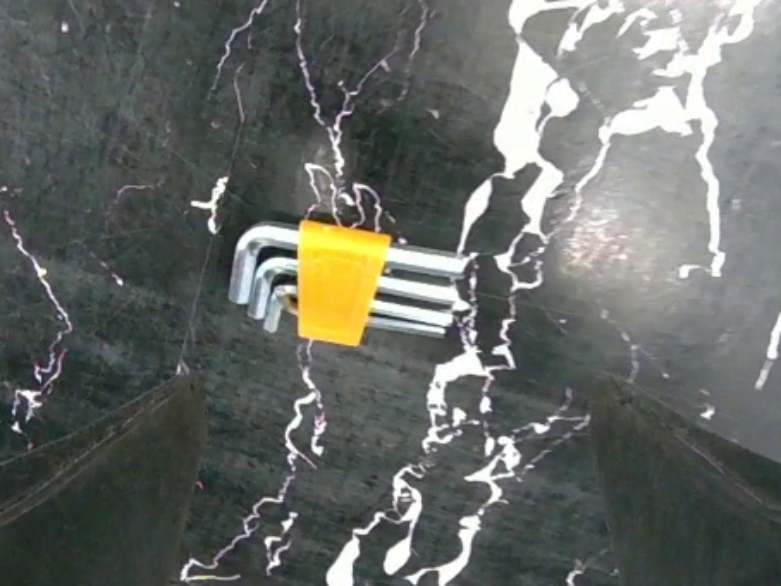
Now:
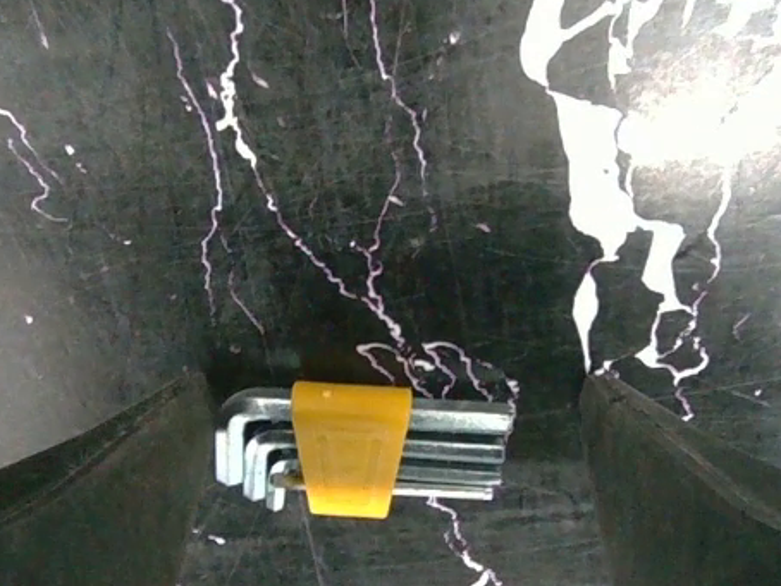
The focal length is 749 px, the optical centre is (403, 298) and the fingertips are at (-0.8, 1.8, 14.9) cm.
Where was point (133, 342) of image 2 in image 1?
[138, 84]
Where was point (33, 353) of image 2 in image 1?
[52, 57]
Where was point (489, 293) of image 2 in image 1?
[417, 163]
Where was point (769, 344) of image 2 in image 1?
[583, 288]
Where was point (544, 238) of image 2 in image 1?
[471, 140]
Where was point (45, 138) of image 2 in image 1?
out of view
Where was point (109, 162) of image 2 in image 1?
out of view
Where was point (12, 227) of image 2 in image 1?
out of view
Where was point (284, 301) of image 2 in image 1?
[271, 104]
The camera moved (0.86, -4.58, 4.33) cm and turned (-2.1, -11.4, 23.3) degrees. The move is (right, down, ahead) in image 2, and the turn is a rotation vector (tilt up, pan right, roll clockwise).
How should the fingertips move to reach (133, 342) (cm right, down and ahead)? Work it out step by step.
Match in image 1: (138, 84)
Lens distortion: small
Corrected for the turn = (138, 84) rotated by (2.1, 11.4, -23.3) degrees = (227, 156)
Shift in y = 156 - 342 = -186 px
Pixels from centre = 156 - 298 = -142 px
Depth = (focal length * move down - pixels from centre * move ahead) / shift = (749 * (-4.58) - (-142) * 4.33) / (-186) = (-3430.42 - (-614.86)) / (-186) = -2815.56 / (-186) = 15.1 cm
Right of the camera = (x - centre x) * depth / focal length = (133 - 403) * 15.1 / 749 = -5.4 cm
Down from the camera = (y - centre y) * depth / focal length = (342 - 298) * 15.1 / 749 = 0.9 cm
From the fingertips = (right, down, depth) - fingertips = (-5.4, 0.9, 15.1) - (-0.8, 1.8, 14.9) = (-4.6, -0.9, 0.2) cm
Between the fingers? maybe
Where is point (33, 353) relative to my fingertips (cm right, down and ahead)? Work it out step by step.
Match in image 1: (52, 57)
Lens distortion: small
Corrected for the turn = (52, 57) rotated by (2.1, 11.4, -23.3) degrees = (149, 167)
Shift in y = 167 - 353 = -186 px
Pixels from centre = 167 - 298 = -131 px
Depth = (focal length * move down - pixels from centre * move ahead) / shift = (749 * (-4.58) - (-131) * 4.33) / (-186) = (-3430.42 - (-567.23)) / (-186) = -2863.19 / (-186) = 15.4 cm
Right of the camera = (x - centre x) * depth / focal length = (33 - 403) * 15.4 / 749 = -7.6 cm
Down from the camera = (y - centre y) * depth / focal length = (353 - 298) * 15.4 / 749 = 1.1 cm
From the fingertips = (right, down, depth) - fingertips = (-7.6, 1.1, 15.4) - (-0.8, 1.8, 14.9) = (-6.8, -0.7, 0.5) cm
Between the fingers? no
